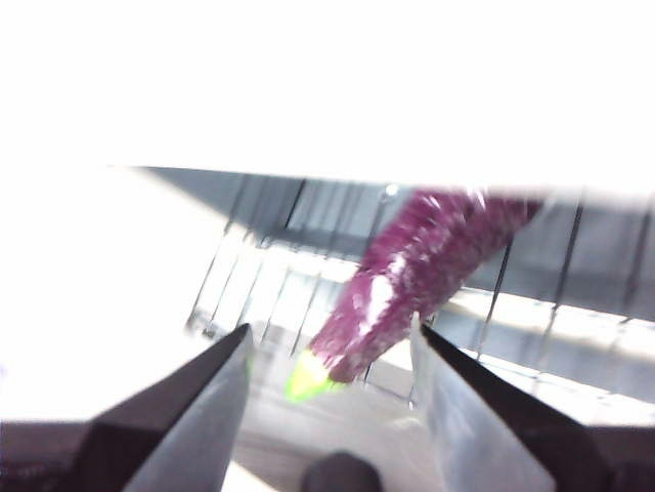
A straight line from the eggplant at (419, 271) to the point at (467, 35) would be 0.114 m long.
The straight-line distance between the point at (193, 94) and the point at (316, 132) is 0.044 m.
Looking through the camera, the eggplant at (419, 271) is about 0.176 m away.
The camera sees the point at (518, 169) at a depth of 0.070 m.
From where the picture was taken, the point at (193, 94) is about 0.116 m away.
A straight line from the point at (518, 169) to the point at (579, 105) would be 0.012 m long.
The point at (467, 35) lies at roughly 0.071 m from the camera.
Of the point at (579, 105) and the point at (320, 44), the more distant from the viewpoint is the point at (320, 44).
